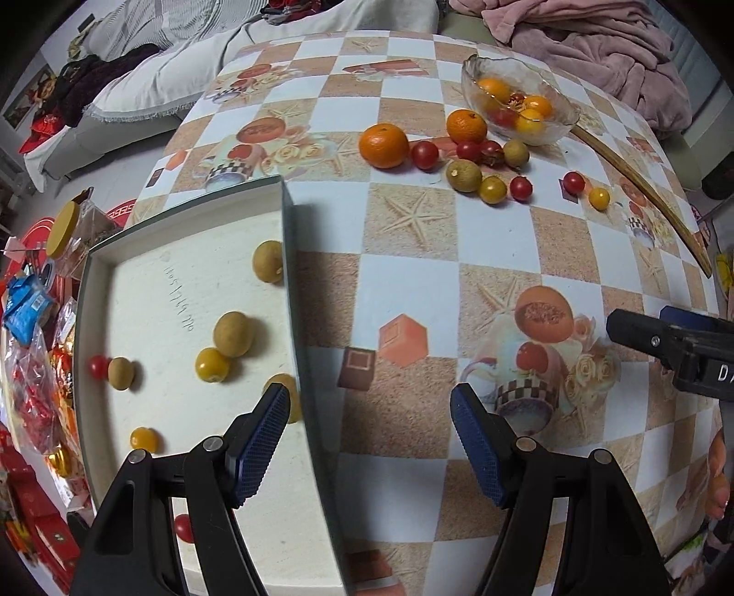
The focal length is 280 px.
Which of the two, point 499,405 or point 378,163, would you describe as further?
point 378,163

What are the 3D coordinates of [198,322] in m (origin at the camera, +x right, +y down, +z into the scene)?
(-0.119, 0.007, 0.171)

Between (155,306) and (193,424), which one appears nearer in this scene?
(193,424)

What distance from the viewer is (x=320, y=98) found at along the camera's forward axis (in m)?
0.23

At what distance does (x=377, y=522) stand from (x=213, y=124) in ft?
1.32

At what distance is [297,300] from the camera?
172mm

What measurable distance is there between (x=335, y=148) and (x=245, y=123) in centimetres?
11.8

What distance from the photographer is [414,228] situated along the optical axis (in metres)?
0.19

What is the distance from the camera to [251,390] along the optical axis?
16.0 cm

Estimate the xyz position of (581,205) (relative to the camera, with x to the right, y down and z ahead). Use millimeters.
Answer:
(198, -100, 195)

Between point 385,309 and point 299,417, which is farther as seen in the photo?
point 385,309

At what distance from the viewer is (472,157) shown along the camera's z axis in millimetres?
196

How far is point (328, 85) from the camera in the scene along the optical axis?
0.791 feet

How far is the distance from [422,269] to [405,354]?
56mm

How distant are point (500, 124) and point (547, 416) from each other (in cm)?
24.3

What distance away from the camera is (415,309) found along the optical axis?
17.5cm

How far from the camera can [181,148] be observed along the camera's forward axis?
22.7cm

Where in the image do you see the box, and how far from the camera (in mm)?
(288, 256), 159 mm
